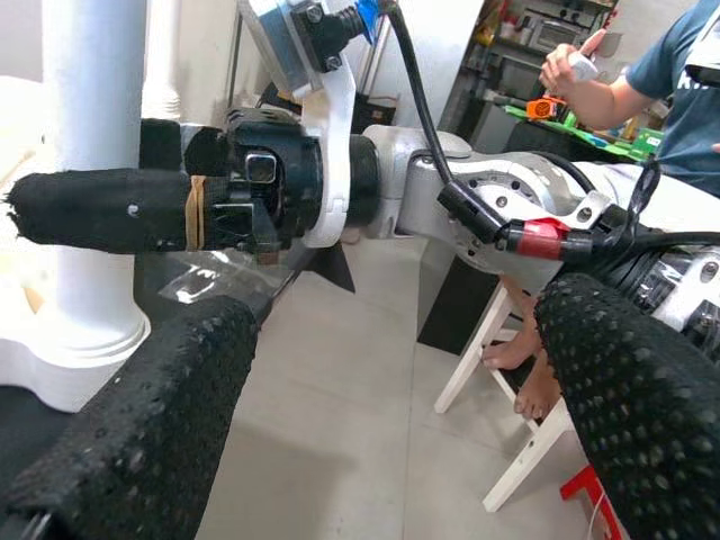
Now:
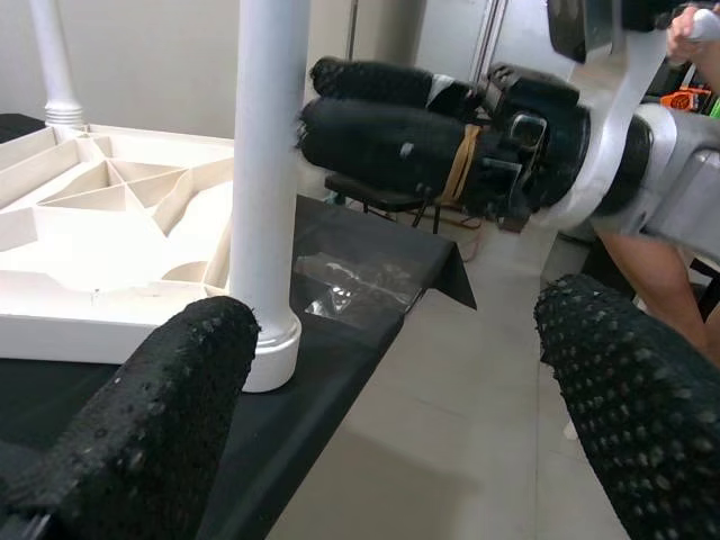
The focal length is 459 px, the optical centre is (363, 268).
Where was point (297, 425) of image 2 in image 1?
hidden
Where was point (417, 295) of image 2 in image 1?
[289, 278]
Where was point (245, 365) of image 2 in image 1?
on the gripper
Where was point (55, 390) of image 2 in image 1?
out of view
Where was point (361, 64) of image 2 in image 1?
moved
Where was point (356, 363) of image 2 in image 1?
hidden
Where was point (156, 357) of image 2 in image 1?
on the gripper
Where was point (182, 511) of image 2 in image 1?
on the gripper
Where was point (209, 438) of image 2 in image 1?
on the gripper
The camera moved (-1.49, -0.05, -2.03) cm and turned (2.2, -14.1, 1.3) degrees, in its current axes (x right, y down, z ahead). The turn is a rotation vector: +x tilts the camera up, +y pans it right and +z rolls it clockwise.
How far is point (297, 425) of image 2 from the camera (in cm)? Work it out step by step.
Same point in image 1: hidden, so can't triangulate
Depth by eye ~ 31.1 cm
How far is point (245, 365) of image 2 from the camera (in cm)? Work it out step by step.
Same point in image 1: it moves with the camera, so can't triangulate
Depth by eye ~ 9.2 cm
